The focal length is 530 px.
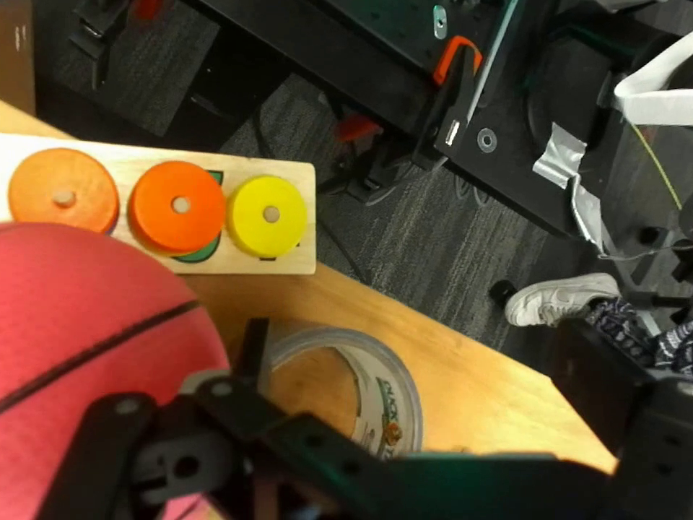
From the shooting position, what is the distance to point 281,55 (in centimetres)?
36.1

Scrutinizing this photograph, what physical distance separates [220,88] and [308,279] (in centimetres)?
41.9

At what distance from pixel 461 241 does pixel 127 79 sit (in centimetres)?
88.7

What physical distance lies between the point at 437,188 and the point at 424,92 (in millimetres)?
997

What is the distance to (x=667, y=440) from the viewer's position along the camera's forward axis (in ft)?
0.311

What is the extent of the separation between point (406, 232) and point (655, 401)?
123.1cm

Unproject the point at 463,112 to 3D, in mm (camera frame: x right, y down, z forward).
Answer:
(79, -101, 366)

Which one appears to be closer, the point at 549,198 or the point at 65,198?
the point at 65,198

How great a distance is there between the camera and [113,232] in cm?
21.2

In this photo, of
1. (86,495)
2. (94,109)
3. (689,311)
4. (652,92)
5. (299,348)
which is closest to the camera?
(86,495)

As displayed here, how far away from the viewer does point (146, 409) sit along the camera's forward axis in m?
0.104

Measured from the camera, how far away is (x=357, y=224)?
127.6 centimetres

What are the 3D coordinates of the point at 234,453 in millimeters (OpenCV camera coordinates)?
(-22, 37, 101)

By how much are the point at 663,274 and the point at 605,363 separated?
165.1 centimetres

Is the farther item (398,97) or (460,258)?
(460,258)

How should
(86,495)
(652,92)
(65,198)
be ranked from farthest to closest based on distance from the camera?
(652,92) → (65,198) → (86,495)

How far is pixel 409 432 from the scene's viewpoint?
232mm

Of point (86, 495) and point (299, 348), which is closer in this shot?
point (86, 495)

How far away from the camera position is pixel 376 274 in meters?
1.296

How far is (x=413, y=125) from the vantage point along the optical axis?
1.317 feet

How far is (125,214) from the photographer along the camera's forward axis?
0.699 ft

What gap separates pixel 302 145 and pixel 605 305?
2.720 feet

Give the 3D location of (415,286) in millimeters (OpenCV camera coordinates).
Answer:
(172, 66, 1345)
